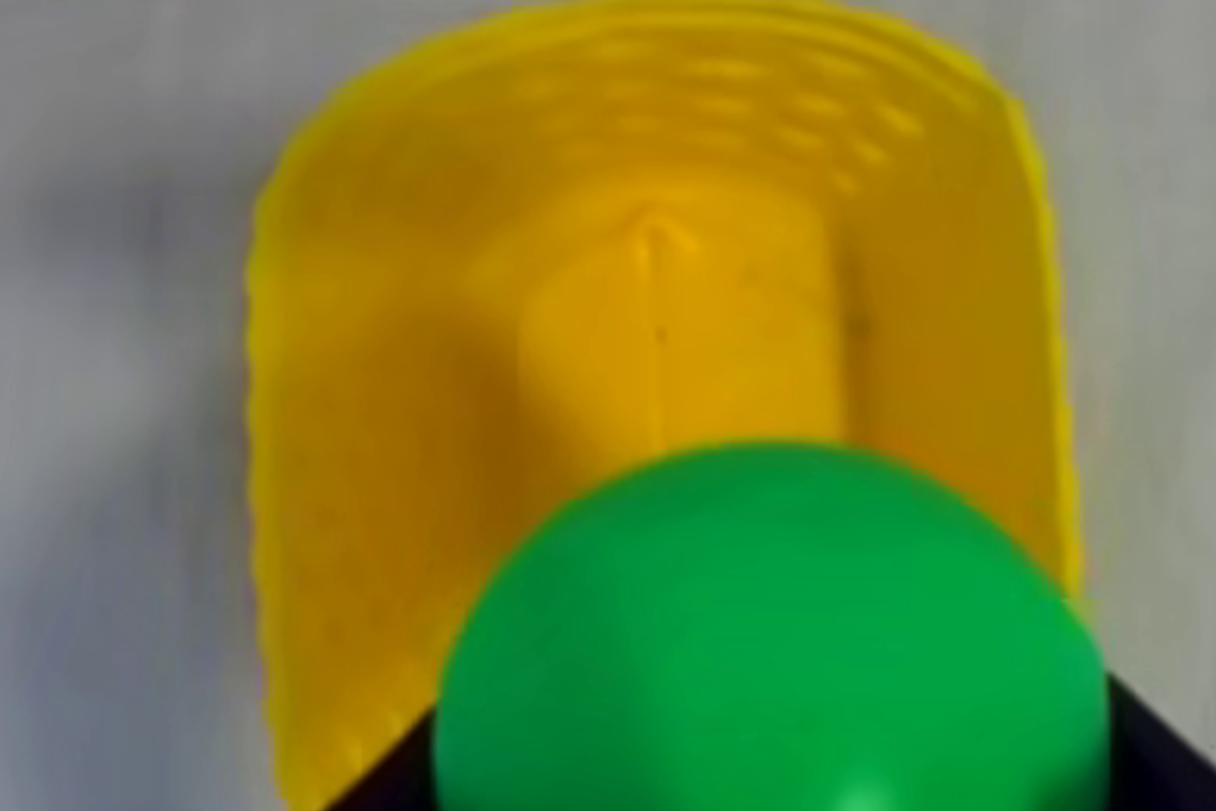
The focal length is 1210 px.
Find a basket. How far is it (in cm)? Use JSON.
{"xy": [656, 223], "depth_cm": 37.1}
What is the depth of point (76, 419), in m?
0.376
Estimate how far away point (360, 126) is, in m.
0.262
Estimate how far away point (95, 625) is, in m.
0.374
